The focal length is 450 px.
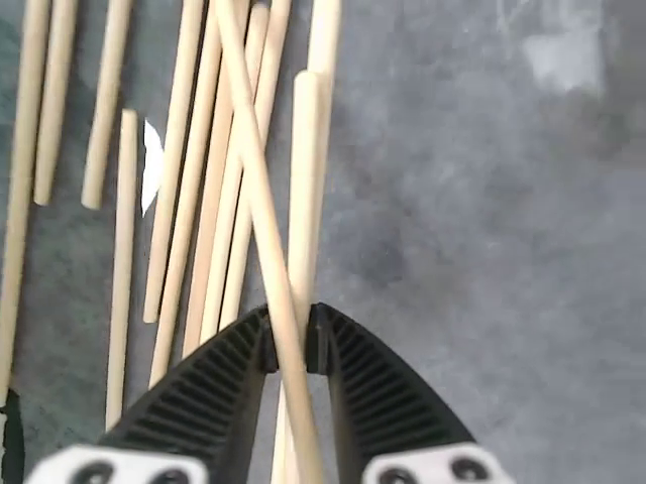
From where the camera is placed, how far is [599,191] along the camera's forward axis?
15.7 centimetres

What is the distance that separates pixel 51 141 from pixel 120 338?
73 mm

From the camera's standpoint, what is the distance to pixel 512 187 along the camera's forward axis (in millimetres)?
157

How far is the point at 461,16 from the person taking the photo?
0.143 metres

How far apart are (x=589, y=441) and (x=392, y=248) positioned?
11.3cm

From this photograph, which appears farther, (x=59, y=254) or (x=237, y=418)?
(x=59, y=254)

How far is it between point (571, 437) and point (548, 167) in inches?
4.25

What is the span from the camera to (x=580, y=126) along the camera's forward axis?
15.1 centimetres

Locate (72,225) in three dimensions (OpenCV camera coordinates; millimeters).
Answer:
(-91, -6, 161)

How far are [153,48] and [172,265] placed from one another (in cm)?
7.1

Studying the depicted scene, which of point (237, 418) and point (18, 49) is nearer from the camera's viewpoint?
point (237, 418)

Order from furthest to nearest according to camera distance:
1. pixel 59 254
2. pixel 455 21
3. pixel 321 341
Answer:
pixel 59 254 → pixel 455 21 → pixel 321 341

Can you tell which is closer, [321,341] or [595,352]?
[321,341]

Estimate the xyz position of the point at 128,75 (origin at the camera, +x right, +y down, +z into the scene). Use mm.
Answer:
(-66, -54, 148)

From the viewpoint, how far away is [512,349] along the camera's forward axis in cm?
17.2

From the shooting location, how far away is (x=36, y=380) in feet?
0.577

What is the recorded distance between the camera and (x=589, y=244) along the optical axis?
0.162m

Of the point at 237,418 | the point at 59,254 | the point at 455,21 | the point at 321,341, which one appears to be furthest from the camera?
the point at 59,254

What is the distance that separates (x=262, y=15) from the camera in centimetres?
14.1

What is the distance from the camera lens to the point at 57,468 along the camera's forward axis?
7.1 cm

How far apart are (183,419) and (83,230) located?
0.102 m

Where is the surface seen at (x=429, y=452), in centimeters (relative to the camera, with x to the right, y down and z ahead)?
(1.6, 3.6, 7.8)

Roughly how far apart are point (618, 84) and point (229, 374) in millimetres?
148
